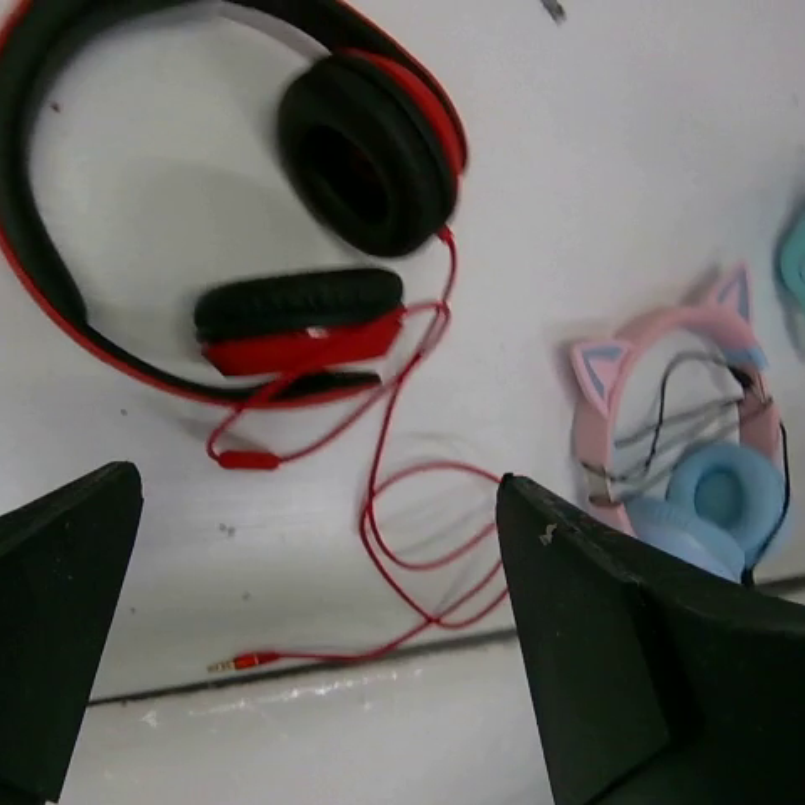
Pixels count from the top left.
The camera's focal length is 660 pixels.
1. A point further along the ray from the headphones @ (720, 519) past the earcup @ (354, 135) lies on which side of the earcup, right or left?
Left.
2. If paint floods the photo upward from the bottom, does the headphones stay clear of it longer than the headband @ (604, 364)?
No.
3. With two side-by-side cameras at this spot, which would have the bigger pixel offset between views: the headphones or the earcup?
The earcup.
4. If this photo were mirrored left-to-right, would the headphones then appear to the left of the earcup?
Yes.
5. Hit the headband sideways toward the nearest side edge of the frame. Which way is that, right or left?
Right.
